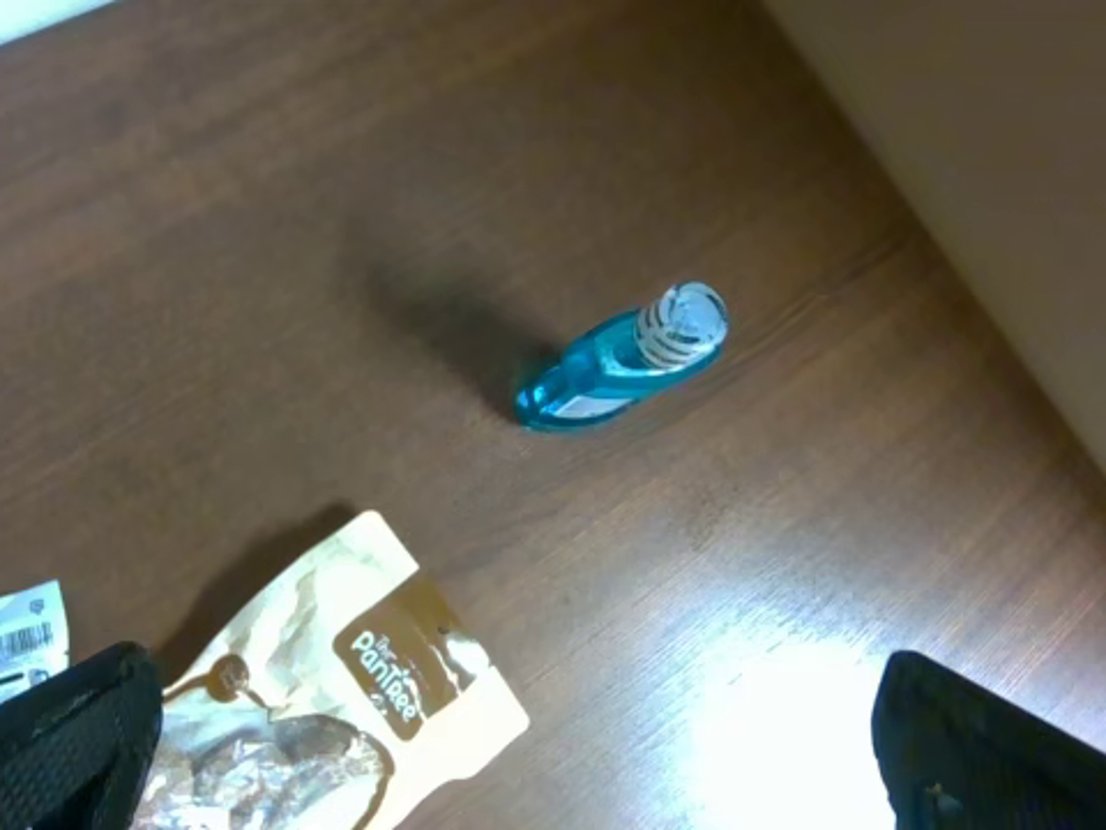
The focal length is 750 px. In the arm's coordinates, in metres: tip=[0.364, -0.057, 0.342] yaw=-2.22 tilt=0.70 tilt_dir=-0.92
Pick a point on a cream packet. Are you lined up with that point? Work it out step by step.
Cream packet: at (339, 706)
Going straight down, the gripper lands at: (384, 615)
Gap right in the image ≈ -0.021 m
Gap up in the image ≈ -0.046 m
Image right, in the arm's axes = (cos(yaw), sin(yaw)) = (cos(-2.22), sin(-2.22)) = (-0.605, -0.797)
Image up, in the arm's axes = (-sin(yaw), cos(yaw)) = (0.797, -0.605)
Move = gap right × image right + gap up × image up = -0.021 × (-0.605, -0.797) + (-0.046) × (0.797, -0.605) = (-0.024, 0.045) m
Goal = tip + move = (0.364, -0.057) + (-0.024, 0.045) = (0.340, -0.012) m
Length of the move = √((-0.024)² + 0.045²) = 0.051 m
Lined up (within 0.02 m)? 0.051 ≥ 0.02, so no
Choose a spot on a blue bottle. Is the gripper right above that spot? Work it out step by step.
Blue bottle: at (655, 344)
Going straight down, the gripper lands at: (384, 615)
Gap right in the image ≈ 0.106 m
Gap up in the image ≈ 0.119 m
Image right, in the arm's axes = (cos(yaw), sin(yaw)) = (cos(-2.22), sin(-2.22)) = (-0.605, -0.797)
Image up, in the arm's axes = (-sin(yaw), cos(yaw)) = (0.797, -0.605)
Move = gap right × image right + gap up × image up = 0.106 × (-0.605, -0.797) + 0.119 × (0.797, -0.605) = (0.031, -0.156) m
Goal = tip + move = (0.364, -0.057) + (0.031, -0.156) = (0.395, -0.213) m
Length of the move = √(0.031² + (-0.156)²) = 0.159 m
Lined up (within 0.02 m)? 0.159 ≥ 0.02, so no
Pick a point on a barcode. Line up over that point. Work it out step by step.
Barcode: at (21, 642)
Going straight down, the gripper lands at: (384, 615)
Gap right in the image ≈ -0.180 m
Gap up in the image ≈ -0.015 m
Image right, in the arm's axes = (cos(yaw), sin(yaw)) = (cos(-2.22), sin(-2.22)) = (-0.605, -0.797)
Image up, in the arm's axes = (-sin(yaw), cos(yaw)) = (0.797, -0.605)
Move = gap right × image right + gap up × image up = -0.180 × (-0.605, -0.797) + (-0.015) × (0.797, -0.605) = (0.097, 0.153) m
Goal = tip + move = (0.364, -0.057) + (0.097, 0.153) = (0.461, 0.096) m
Length of the move = √(0.097² + 0.153²) = 0.181 m
Lined up before the move (within 0.02 m)? 0.181 ≥ 0.02, so no
